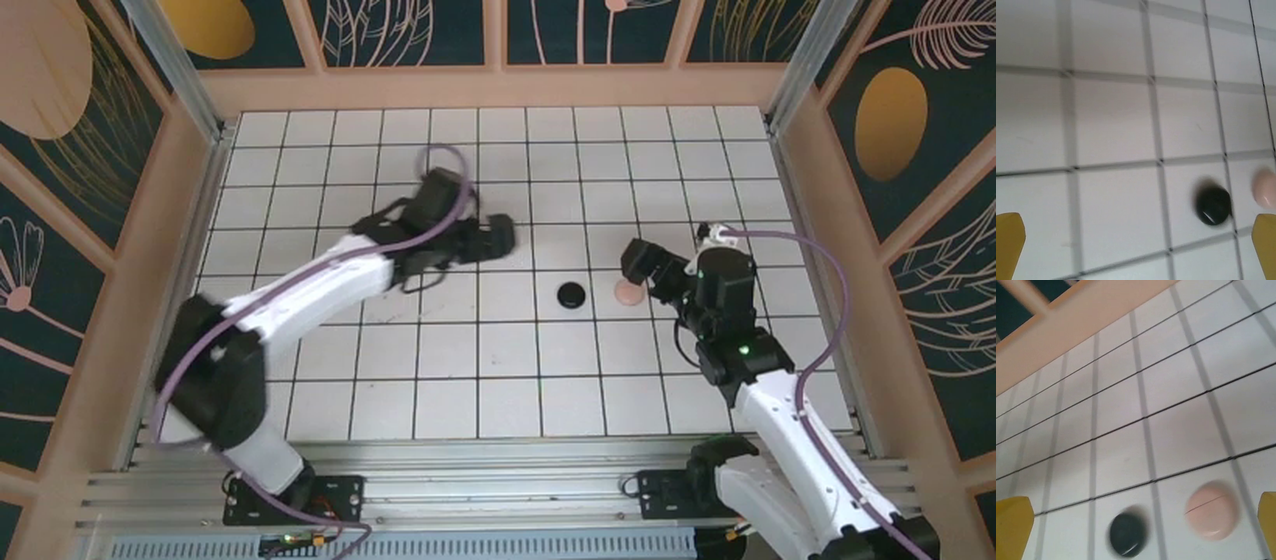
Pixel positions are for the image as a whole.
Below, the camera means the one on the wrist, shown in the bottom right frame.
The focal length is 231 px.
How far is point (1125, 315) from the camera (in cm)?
52.5
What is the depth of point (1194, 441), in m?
0.288
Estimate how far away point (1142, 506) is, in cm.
28.4
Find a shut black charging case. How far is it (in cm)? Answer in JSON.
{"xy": [1129, 534], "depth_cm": 25.9}
